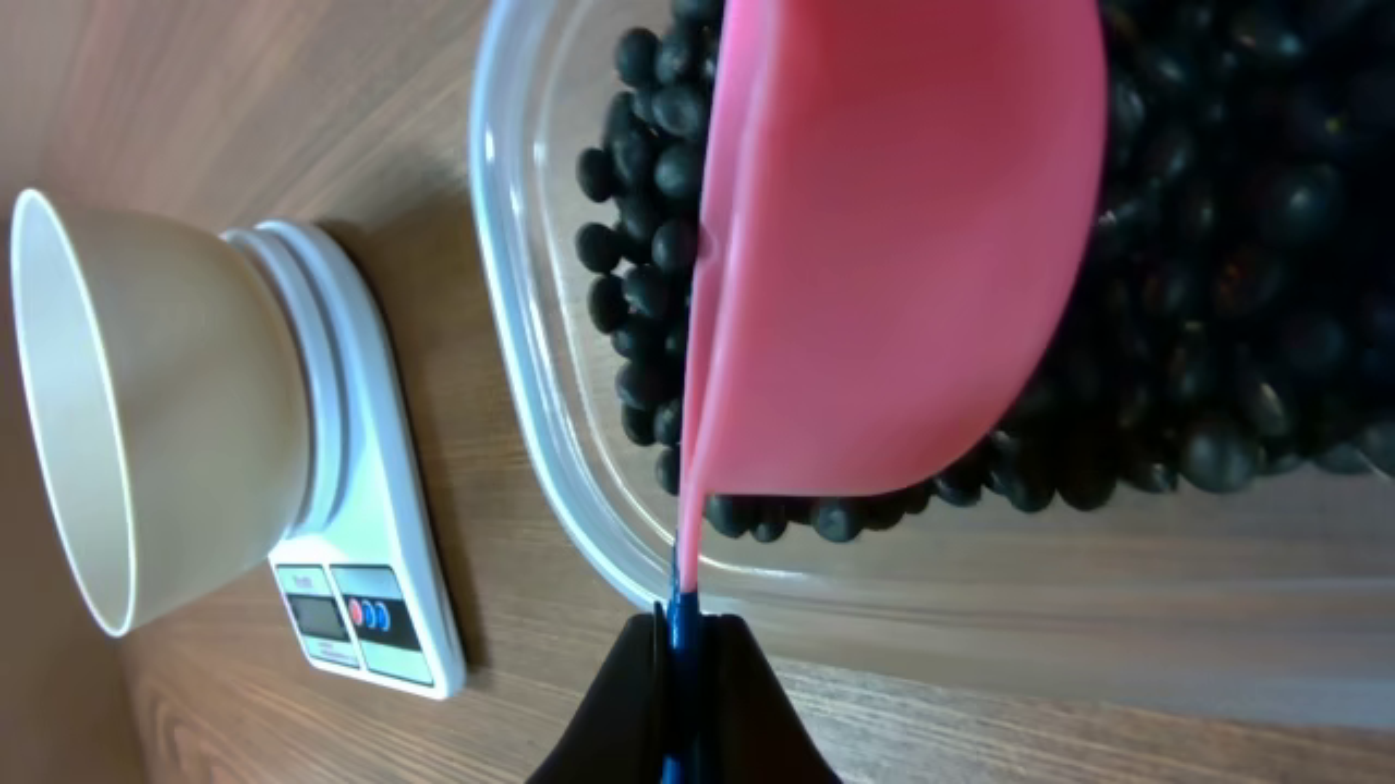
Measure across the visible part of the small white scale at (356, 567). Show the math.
True span ≈ 21.1 cm
Edges: (273, 222), (385, 684)
Apparent span = √((385 - 273)² + (684 - 222)²) = 475 px
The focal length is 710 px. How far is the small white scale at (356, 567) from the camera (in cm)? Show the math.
Distance = focal length × true span / apparent span = 710 × 21.1 / 475 = 31.5 cm
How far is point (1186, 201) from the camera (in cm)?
9.2
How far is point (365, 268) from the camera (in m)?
0.310
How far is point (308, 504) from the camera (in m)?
0.286
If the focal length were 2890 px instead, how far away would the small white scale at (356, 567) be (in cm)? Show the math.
Distance = focal length × true span / apparent span = 2890 × 21.1 / 475 = 128.4 cm
